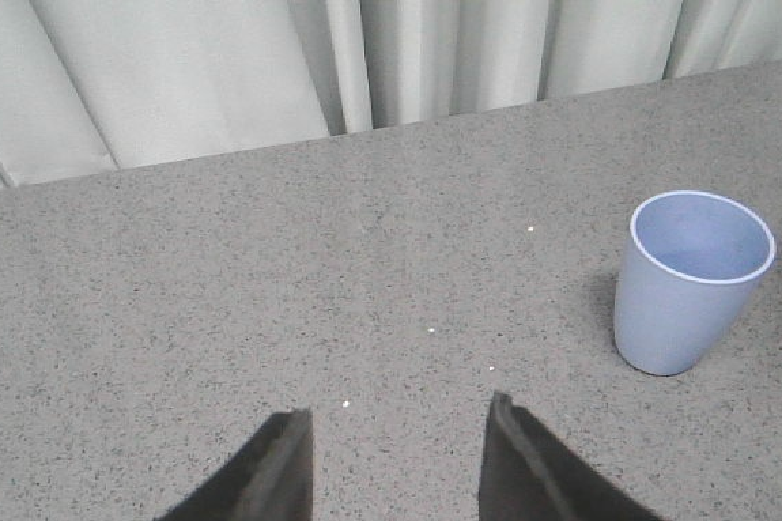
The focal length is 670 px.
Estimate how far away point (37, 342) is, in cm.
48.2
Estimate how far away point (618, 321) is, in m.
0.44
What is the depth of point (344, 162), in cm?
61.5
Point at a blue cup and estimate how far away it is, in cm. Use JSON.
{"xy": [691, 282], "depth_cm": 36.1}
